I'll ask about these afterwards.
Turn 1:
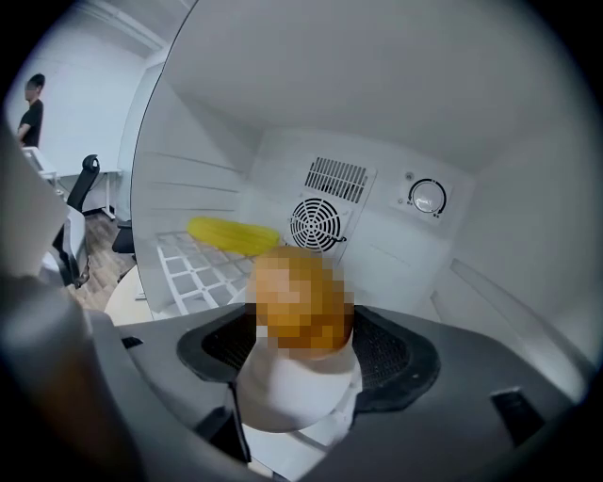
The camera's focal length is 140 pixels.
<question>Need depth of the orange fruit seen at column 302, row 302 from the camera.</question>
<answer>approx. 3.0 inches</answer>
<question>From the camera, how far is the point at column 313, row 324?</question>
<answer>approx. 2.8 inches</answer>
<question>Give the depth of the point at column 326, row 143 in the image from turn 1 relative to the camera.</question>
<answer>approx. 7.1 inches</answer>
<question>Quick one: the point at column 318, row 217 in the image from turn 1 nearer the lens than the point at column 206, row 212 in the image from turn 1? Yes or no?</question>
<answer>yes</answer>
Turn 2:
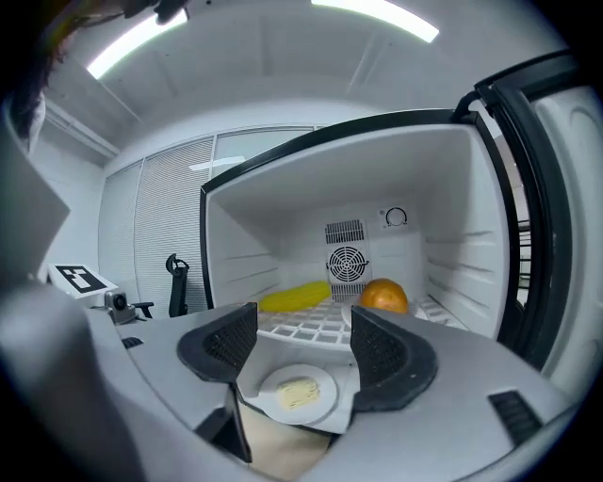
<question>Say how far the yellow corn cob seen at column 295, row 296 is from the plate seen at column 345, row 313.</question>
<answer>approx. 4.5 inches</answer>
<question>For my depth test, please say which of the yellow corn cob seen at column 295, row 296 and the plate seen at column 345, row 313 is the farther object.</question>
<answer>the yellow corn cob</answer>
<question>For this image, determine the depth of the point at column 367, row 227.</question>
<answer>approx. 11.8 inches</answer>
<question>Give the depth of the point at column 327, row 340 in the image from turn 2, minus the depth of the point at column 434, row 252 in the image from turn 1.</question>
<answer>1.8 inches</answer>
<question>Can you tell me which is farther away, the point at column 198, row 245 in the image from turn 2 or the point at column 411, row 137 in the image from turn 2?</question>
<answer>the point at column 198, row 245 in the image from turn 2</answer>
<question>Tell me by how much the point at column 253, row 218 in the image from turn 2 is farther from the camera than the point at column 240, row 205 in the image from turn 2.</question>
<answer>approx. 2.0 inches</answer>
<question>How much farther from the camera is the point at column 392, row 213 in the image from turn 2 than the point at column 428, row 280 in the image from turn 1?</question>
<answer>5.9 inches</answer>
